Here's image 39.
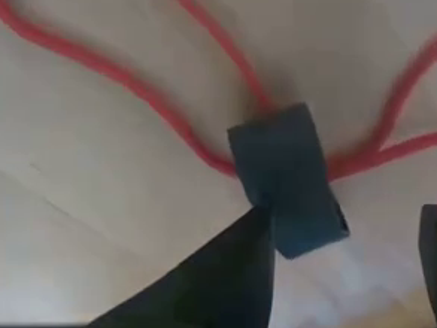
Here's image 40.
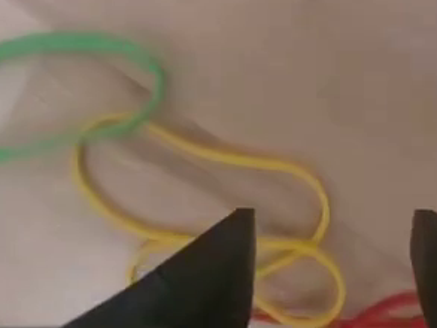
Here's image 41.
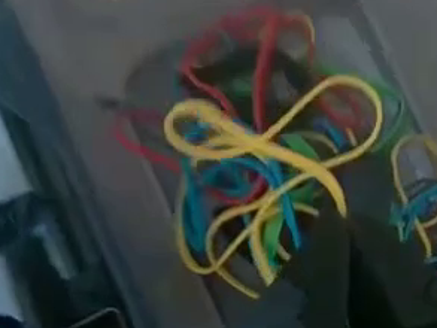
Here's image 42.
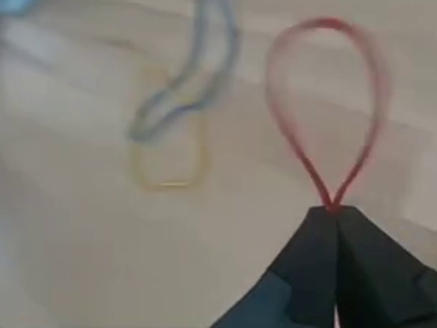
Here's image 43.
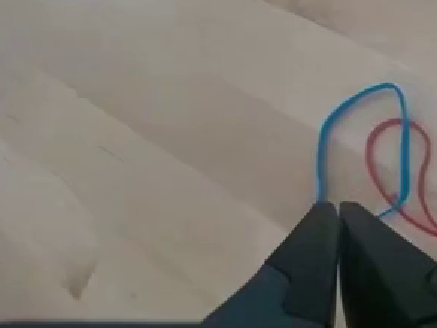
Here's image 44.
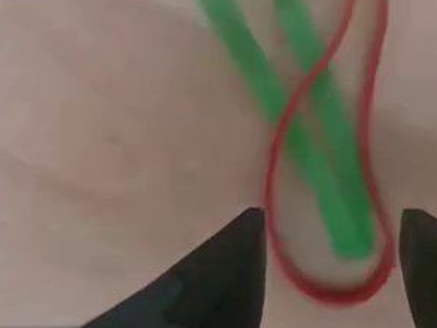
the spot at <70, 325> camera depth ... 13.4 cm.
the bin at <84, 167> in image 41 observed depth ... 24.5 cm.
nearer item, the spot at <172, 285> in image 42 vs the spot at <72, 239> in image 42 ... The spot at <172, 285> in image 42.
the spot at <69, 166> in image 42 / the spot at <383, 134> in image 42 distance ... 29.5 cm.
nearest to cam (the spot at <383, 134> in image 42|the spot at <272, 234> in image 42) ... The spot at <383, 134> in image 42.
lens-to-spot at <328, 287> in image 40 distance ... 14.6 cm.
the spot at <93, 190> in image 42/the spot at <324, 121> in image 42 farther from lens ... The spot at <93, 190> in image 42.
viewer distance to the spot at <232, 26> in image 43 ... 25.1 cm.
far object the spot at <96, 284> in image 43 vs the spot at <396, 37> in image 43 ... The spot at <96, 284> in image 43.
